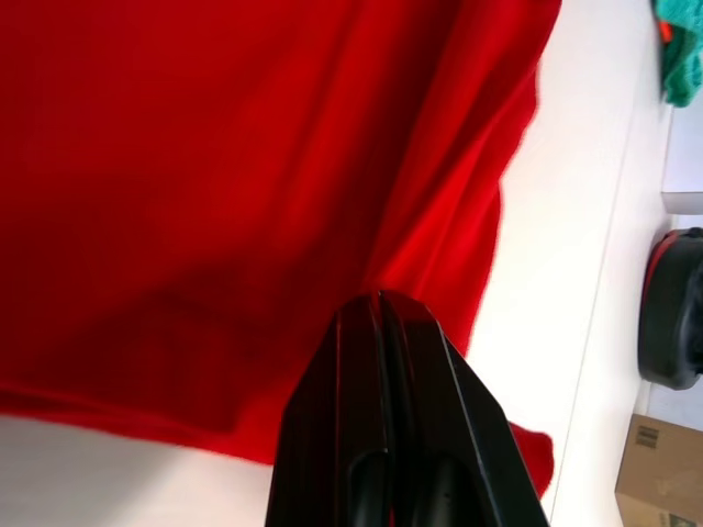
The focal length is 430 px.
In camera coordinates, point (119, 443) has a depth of 0.08 m.
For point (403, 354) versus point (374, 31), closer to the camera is point (403, 354).
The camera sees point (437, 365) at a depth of 0.07 m.
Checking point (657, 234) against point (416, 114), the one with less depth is point (416, 114).
